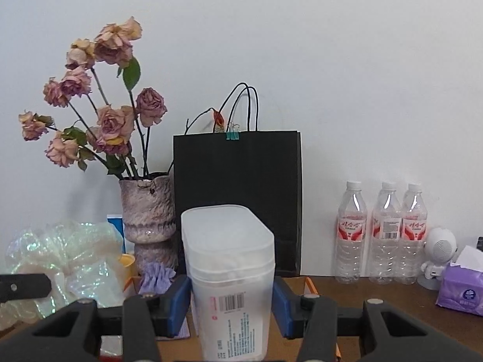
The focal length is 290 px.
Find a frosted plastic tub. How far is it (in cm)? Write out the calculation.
Pixel: (228, 276)
Edge pixels: (192, 285), (273, 281)
Apparent size = sqrt((273 - 192)^2 + (285 - 281)^2) = 81 px
Actual size: about 3.5 cm
Distance = focal length * actual size / apparent size = 290 * 3.5 / 81 = 12.5 cm
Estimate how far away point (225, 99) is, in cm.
63.5
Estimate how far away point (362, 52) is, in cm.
52.3
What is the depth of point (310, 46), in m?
0.554
